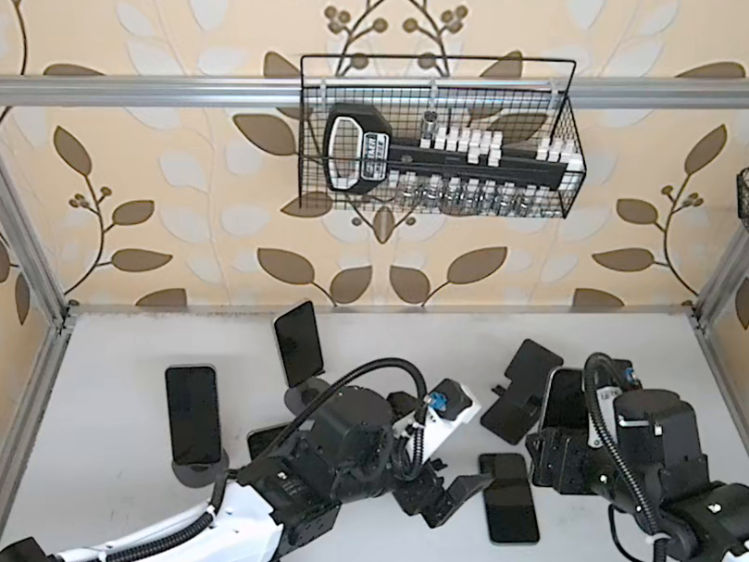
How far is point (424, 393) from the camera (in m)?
0.657
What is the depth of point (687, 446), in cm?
59.6
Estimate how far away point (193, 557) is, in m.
0.513
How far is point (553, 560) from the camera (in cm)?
94.9
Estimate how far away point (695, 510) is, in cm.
56.1
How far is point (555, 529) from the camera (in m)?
0.954
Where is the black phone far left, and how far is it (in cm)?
(195, 427), 94.8 cm
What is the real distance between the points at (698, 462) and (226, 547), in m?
0.415
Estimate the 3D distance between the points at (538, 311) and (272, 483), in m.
0.801
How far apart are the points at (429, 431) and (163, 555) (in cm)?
28.1
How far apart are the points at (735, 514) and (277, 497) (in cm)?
37.9
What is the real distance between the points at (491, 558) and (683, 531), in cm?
41.0
